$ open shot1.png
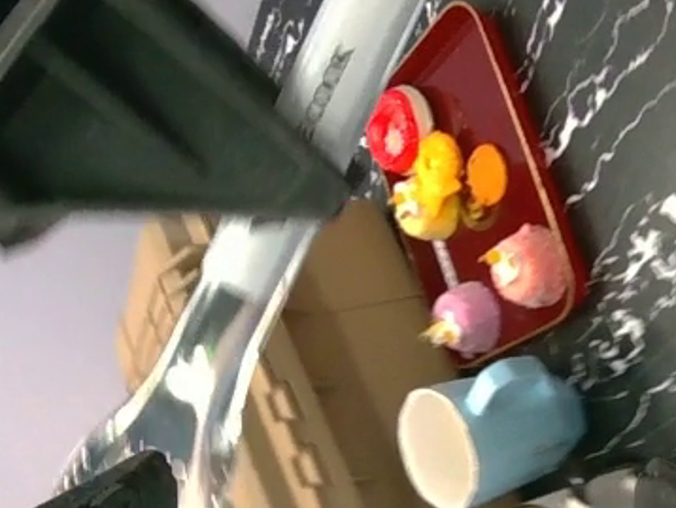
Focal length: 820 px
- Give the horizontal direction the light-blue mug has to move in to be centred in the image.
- left
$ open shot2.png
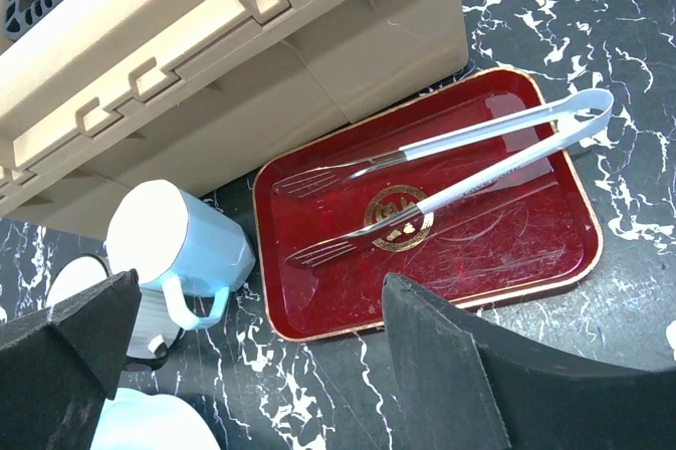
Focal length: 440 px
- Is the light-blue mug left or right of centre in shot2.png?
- left
